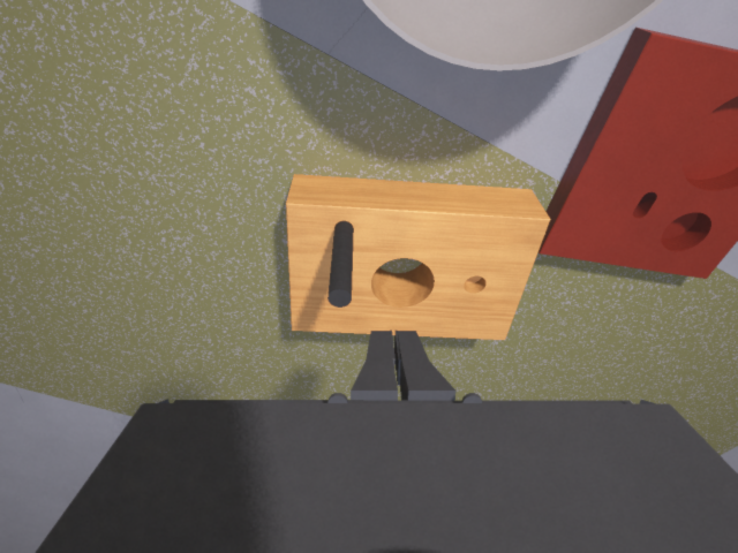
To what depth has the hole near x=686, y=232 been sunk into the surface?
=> 1.3 centimetres.
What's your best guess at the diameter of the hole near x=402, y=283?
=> 3.6 centimetres.
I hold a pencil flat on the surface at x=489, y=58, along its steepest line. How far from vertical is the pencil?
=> 9°.
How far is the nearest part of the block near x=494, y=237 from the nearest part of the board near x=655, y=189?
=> 1.0 centimetres.
